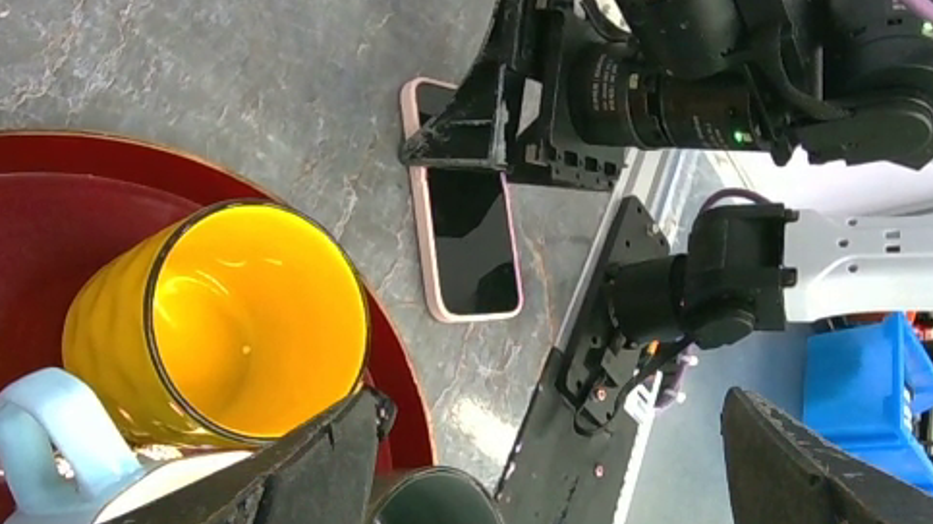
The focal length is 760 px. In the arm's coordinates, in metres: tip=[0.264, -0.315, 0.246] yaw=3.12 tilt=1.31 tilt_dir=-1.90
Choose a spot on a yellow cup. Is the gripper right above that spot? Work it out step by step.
Yellow cup: pixel (221, 333)
Where the gripper would land: (101, 468)
Gap right in the image: about 0.036 m
Gap up in the image: about 0.061 m
Image right, in the arm's axes = (cos(yaw), sin(yaw)) = (cos(3.12), sin(3.12)) = (-1.000, 0.022)
Image up, in the arm's axes = (-sin(yaw), cos(yaw)) = (-0.022, -1.000)
Move = gap right * image right + gap up * image up = 0.036 * (-1.000, 0.022) + 0.061 * (-0.022, -1.000) = (-0.037, -0.060) m
Target = tip + move = (0.264, -0.315) + (-0.037, -0.060) = (0.227, -0.375) m
Length of the move = sqrt((-0.037)^2 + (-0.060)^2) = 0.070 m
Lined up (within 0.02 m)? 0.070 >= 0.02, so no
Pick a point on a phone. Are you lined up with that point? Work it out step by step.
Phone: pixel (464, 229)
Where the gripper would land: (101, 468)
Gap right in the image: about 0.184 m
Gap up in the image: about 0.159 m
Image right, in the arm's axes = (cos(yaw), sin(yaw)) = (cos(3.12), sin(3.12)) = (-1.000, 0.022)
Image up, in the arm's axes = (-sin(yaw), cos(yaw)) = (-0.022, -1.000)
Move = gap right * image right + gap up * image up = 0.184 * (-1.000, 0.022) + 0.159 * (-0.022, -1.000) = (-0.187, -0.155) m
Target = tip + move = (0.264, -0.315) + (-0.187, -0.155) = (0.077, -0.470) m
Length of the move = sqrt((-0.187)^2 + (-0.155)^2) = 0.243 m
Lined up (within 0.02 m)? 0.243 >= 0.02, so no
